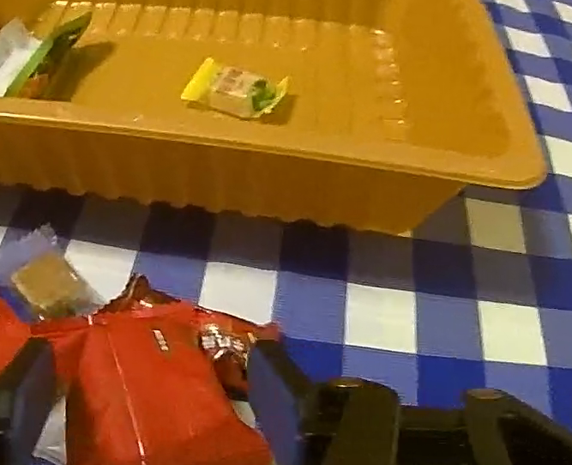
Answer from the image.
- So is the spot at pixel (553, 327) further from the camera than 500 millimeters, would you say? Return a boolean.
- false
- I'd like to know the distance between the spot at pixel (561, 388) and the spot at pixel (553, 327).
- 28 millimeters
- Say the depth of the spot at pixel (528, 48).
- 383 millimeters
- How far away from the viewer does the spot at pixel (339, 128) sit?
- 306 millimeters
